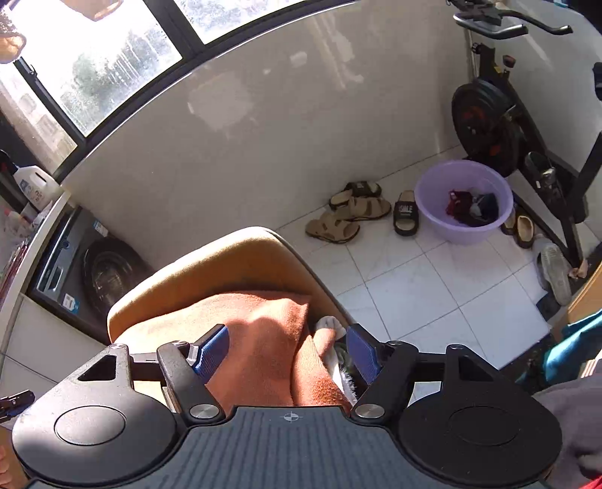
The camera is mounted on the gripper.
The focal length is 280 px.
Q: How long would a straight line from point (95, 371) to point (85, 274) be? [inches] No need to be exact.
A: about 52 in
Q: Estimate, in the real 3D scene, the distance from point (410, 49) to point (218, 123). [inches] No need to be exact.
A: about 40 in
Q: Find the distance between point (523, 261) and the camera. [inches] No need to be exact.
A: about 35 in
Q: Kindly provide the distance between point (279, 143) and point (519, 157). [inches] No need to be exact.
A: about 44 in
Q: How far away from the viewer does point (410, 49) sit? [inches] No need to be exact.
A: about 39 in
